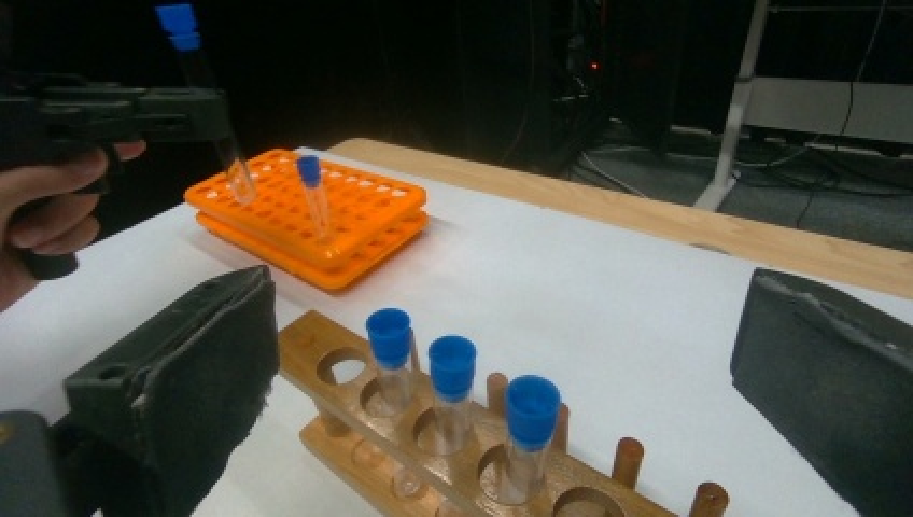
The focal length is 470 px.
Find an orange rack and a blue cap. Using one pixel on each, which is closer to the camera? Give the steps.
Orange rack: pixel (377, 218), depth ≈ 39.5 cm
Blue cap: pixel (451, 352), depth ≈ 15.8 cm
Compare the depths: 15.8 < 39.5
Closer: blue cap
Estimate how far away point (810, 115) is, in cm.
135.2
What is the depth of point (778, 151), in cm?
175.9
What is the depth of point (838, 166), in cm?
163.3
